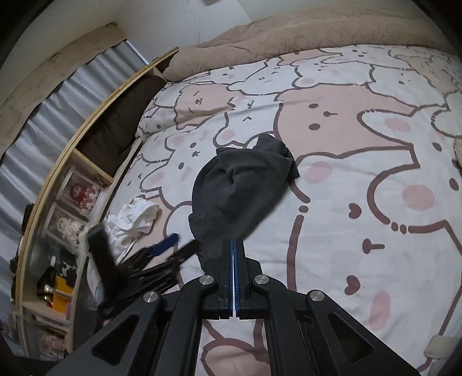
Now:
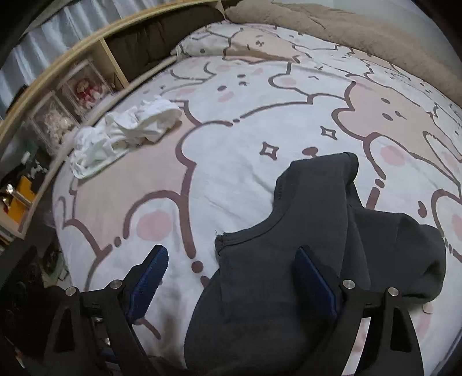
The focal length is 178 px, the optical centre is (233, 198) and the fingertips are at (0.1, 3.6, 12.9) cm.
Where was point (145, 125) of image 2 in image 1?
[137, 224]
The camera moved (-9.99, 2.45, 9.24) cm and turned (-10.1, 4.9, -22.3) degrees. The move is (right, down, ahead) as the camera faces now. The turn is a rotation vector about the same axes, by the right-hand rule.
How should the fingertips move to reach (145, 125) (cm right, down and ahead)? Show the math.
Match in image 1: (137, 224)
Lens distortion: too large to triangulate
Depth ≈ 25.4 cm
Right of the camera ≈ -14.7 cm
Down from the camera ≈ -12.2 cm
From the fingertips = (right, down, depth) − fingertips = (-14.7, -12.2, 25.4) − (0.1, 3.6, 12.9) = (-14.8, -15.8, 12.5) cm
Between the fingers? no
